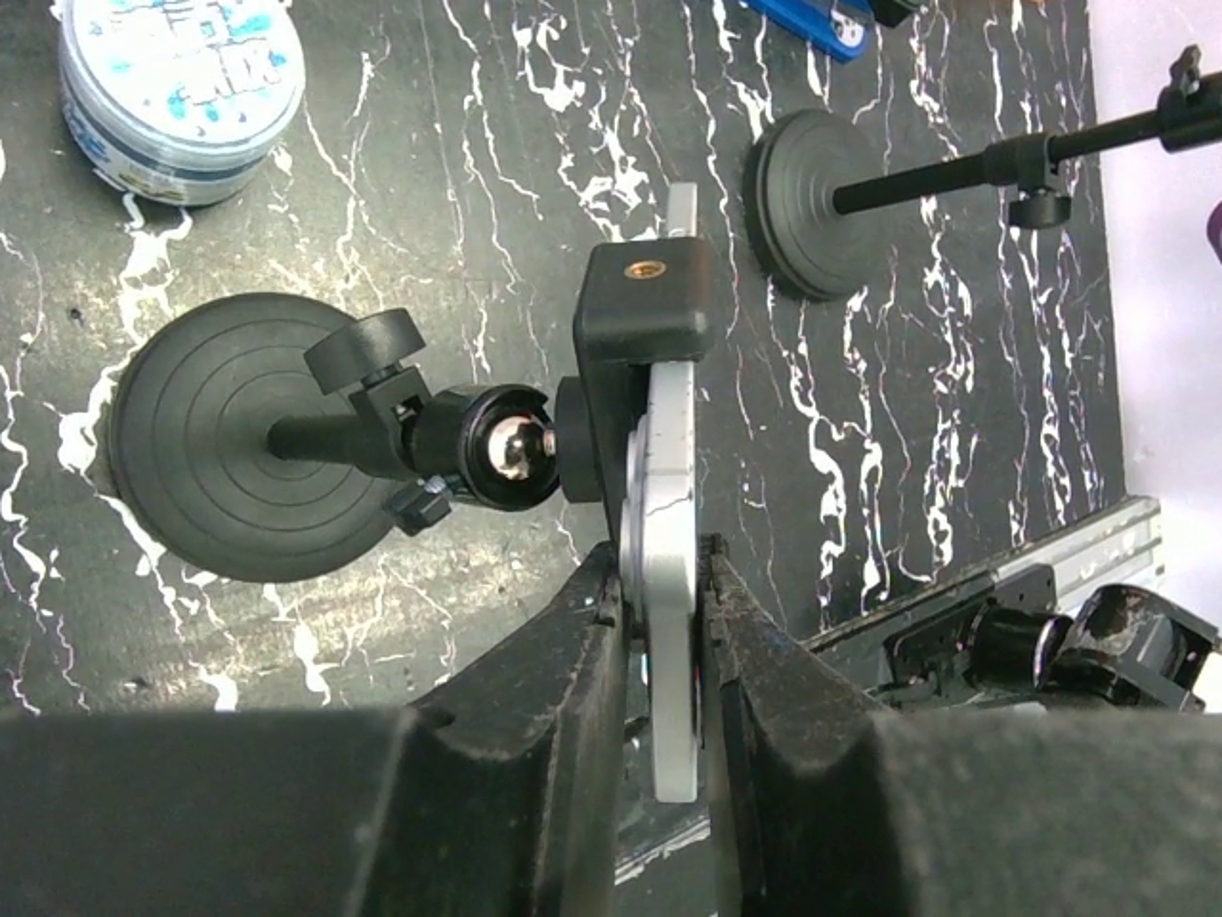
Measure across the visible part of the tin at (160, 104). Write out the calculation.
Physical size: about 7.1 cm
Opposite edges: (62, 104), (298, 104)
Size in the image = 298 - 62 = 236 px
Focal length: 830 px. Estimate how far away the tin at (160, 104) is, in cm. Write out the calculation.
Distance from the camera = focal length * physical size / size in the image = 830 * 7.1 / 236 = 25.0 cm
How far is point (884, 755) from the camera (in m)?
0.033
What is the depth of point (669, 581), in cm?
11.6
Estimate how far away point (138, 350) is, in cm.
29.9
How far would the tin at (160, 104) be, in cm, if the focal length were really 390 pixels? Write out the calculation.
Distance from the camera = focal length * physical size / size in the image = 390 * 7.1 / 236 = 11.7 cm
